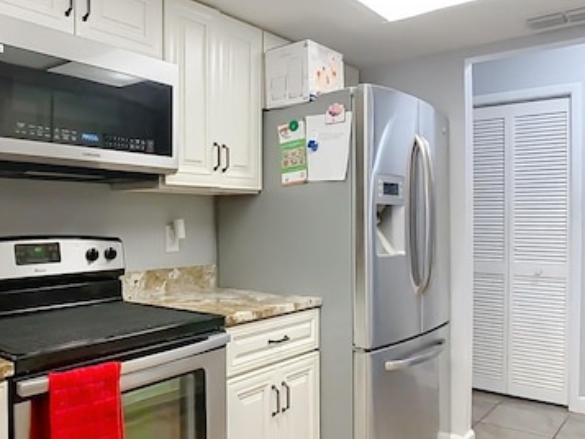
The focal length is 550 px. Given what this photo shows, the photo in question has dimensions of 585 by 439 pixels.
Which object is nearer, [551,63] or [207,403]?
[207,403]

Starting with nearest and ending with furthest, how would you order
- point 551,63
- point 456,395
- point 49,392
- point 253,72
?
point 49,392
point 253,72
point 456,395
point 551,63

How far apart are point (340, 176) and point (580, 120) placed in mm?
2219

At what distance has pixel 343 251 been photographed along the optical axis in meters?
2.33

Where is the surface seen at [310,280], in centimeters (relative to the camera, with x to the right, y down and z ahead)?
(7, 27, 243)

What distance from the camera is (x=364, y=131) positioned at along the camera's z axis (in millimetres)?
2295

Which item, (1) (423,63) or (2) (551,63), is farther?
(2) (551,63)

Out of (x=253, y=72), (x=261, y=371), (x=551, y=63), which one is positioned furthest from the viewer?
(x=551, y=63)

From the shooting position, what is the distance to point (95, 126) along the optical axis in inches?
69.4

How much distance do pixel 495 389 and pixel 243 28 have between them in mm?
3111

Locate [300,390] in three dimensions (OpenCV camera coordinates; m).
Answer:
(0.03, 0.72, 2.31)

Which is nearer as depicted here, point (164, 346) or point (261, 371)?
point (164, 346)

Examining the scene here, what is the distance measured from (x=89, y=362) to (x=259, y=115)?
151 cm

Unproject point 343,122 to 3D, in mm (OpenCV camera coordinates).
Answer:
(197, -400, 2337)

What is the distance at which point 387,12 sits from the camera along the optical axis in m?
2.57

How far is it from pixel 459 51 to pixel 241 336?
201cm

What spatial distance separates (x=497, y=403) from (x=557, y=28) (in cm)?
244

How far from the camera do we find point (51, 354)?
132 centimetres

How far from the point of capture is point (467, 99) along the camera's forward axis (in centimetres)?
311

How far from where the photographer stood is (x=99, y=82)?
69.5 inches

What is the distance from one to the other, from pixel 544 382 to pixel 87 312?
325 cm

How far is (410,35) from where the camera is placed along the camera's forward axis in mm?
2822

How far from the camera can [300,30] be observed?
105 inches
